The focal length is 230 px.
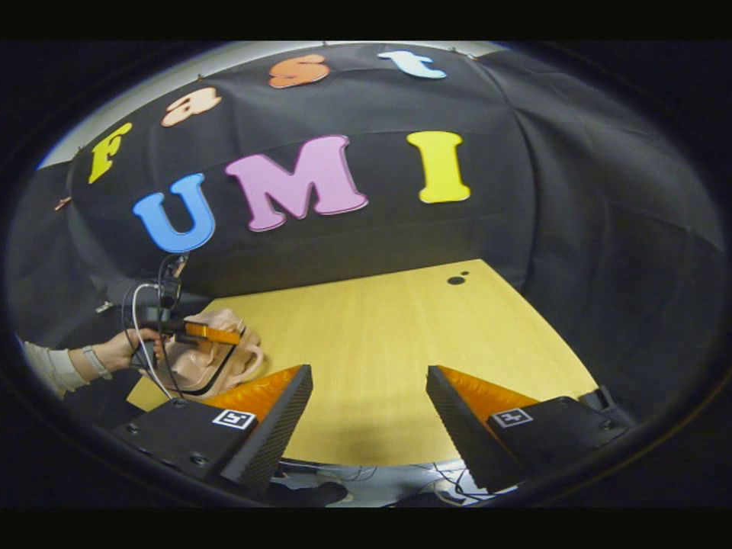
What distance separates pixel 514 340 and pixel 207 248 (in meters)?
1.007

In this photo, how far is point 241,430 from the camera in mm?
54

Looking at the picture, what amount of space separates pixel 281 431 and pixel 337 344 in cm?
47.7

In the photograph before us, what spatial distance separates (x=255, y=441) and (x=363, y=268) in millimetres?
775

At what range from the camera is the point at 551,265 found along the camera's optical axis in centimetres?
72.0

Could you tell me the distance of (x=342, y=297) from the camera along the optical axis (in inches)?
29.06

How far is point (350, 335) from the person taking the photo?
1.837ft

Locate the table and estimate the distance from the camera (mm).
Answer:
[376,343], 516 mm

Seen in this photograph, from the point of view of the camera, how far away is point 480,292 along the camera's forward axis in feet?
2.035

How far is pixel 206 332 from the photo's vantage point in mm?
337

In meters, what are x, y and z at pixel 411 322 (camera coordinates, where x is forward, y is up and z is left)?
(0.563, -0.136, -0.115)

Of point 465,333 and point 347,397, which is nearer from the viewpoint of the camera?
point 347,397

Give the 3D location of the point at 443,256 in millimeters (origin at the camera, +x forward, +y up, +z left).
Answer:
(818, 79, -284)

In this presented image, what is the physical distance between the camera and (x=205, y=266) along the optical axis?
0.738 metres

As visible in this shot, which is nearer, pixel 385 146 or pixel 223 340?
pixel 223 340

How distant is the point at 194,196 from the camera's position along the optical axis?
22.49 inches

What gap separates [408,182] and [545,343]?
0.628 meters

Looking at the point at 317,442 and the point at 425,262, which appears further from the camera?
the point at 425,262

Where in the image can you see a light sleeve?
(52, 367)
